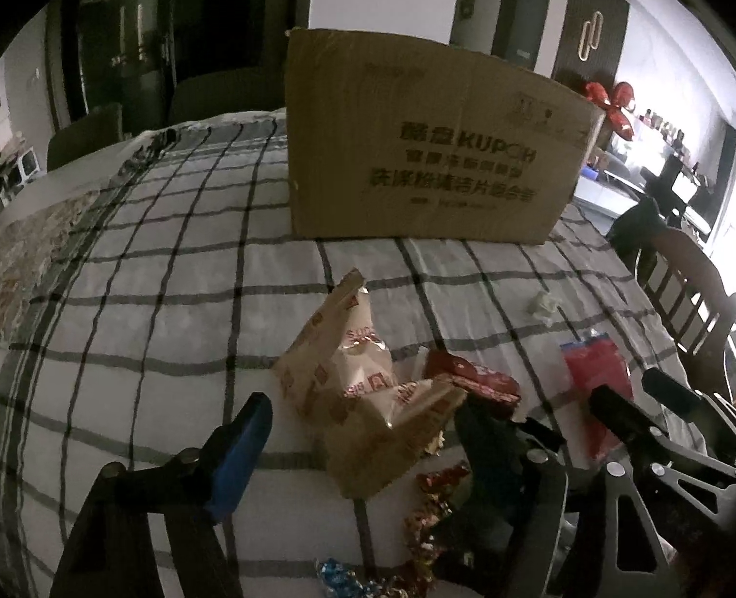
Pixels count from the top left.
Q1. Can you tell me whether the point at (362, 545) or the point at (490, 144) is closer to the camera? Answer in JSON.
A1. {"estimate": "point at (362, 545)"}

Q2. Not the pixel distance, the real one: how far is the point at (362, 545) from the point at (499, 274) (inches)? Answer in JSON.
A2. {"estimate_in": 8.0}

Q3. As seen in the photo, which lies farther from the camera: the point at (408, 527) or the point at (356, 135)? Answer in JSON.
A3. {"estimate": "point at (356, 135)"}

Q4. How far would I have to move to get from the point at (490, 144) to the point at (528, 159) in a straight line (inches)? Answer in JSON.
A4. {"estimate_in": 1.4}

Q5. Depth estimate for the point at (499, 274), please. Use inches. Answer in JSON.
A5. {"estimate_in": 8.5}

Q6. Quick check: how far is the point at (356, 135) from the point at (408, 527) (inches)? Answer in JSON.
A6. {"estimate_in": 7.9}

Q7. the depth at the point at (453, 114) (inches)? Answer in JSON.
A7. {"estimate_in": 5.9}

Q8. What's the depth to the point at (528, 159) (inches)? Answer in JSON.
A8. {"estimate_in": 7.0}

